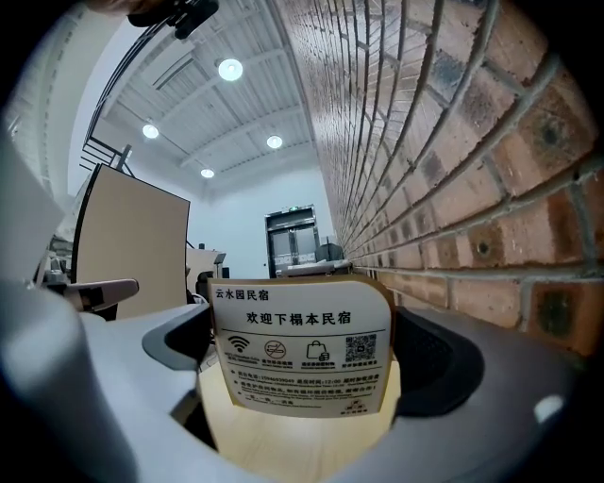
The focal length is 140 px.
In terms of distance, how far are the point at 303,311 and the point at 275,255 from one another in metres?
4.677

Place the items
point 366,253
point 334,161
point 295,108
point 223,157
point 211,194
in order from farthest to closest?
point 211,194, point 223,157, point 295,108, point 334,161, point 366,253

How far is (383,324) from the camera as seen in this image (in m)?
0.065

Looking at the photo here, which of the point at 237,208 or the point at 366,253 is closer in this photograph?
the point at 366,253

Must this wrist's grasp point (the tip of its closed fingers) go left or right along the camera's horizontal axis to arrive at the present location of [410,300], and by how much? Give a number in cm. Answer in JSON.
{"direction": "right", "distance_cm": 26.4}

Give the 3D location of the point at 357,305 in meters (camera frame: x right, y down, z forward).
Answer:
(0.030, 0.036, 0.069)

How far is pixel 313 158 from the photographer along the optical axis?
188.45 inches

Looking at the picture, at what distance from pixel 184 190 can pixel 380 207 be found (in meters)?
6.122

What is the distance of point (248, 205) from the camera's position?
4.987 m

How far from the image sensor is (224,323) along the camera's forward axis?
8.1 centimetres

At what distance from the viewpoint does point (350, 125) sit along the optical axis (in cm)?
45.1

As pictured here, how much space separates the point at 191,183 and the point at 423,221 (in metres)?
6.523

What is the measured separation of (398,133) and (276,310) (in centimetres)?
33.6

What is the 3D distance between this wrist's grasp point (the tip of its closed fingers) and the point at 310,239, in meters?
4.380

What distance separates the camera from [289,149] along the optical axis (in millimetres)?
5021

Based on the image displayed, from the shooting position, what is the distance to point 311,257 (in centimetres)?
439.2

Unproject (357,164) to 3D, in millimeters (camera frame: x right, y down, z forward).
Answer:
(231, -305, 526)

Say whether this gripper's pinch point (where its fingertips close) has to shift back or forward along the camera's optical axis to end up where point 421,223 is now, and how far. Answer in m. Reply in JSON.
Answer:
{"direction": "forward", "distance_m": 0.103}

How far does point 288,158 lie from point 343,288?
579.4 cm

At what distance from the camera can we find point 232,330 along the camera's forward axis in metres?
0.079

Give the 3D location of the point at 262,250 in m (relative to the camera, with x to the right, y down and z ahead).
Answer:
(-1.275, 0.399, 4.660)

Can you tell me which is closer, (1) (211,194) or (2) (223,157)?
(2) (223,157)

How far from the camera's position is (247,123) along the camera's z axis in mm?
3601

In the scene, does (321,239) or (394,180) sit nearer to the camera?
(394,180)

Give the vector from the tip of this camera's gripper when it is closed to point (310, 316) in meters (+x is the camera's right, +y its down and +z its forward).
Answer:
(0.012, -0.010, -0.034)

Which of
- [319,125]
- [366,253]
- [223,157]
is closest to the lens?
[366,253]

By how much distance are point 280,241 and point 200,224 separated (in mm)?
3288
